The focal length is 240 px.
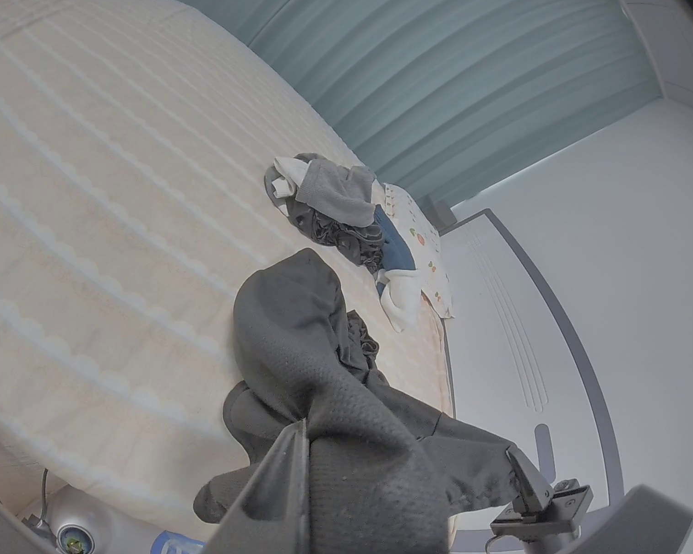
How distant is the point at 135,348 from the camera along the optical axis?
0.500 feet

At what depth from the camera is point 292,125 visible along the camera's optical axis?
2.353 feet

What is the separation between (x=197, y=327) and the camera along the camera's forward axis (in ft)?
0.696

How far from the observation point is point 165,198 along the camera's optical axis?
0.241 m

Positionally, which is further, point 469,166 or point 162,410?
point 469,166

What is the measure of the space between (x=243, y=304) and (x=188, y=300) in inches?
2.61

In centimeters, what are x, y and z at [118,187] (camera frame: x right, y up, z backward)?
(-25.6, 11.4, -19.3)

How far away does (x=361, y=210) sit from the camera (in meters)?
0.472

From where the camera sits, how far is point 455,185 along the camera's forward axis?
1.595 meters

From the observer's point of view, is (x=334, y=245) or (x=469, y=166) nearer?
(x=334, y=245)

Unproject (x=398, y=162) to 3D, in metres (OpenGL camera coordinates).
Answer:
(0.363, 0.774, -1.548)

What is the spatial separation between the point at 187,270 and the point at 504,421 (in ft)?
2.637

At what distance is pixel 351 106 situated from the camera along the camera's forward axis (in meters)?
1.337

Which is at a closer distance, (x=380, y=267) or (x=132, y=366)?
(x=132, y=366)

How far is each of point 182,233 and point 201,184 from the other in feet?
0.330

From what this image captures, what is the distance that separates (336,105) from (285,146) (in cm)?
105.4

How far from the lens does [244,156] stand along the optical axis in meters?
0.414

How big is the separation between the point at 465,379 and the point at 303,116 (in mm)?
1149

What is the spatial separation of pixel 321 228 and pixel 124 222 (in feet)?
1.108

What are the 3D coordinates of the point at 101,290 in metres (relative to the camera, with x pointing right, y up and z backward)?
(-0.219, -0.005, -0.146)

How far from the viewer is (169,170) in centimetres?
26.2

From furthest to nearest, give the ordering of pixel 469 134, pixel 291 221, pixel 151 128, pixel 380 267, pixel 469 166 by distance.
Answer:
1. pixel 469 166
2. pixel 469 134
3. pixel 380 267
4. pixel 291 221
5. pixel 151 128

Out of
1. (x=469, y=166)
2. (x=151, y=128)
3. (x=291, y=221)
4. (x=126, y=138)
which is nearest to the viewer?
(x=126, y=138)
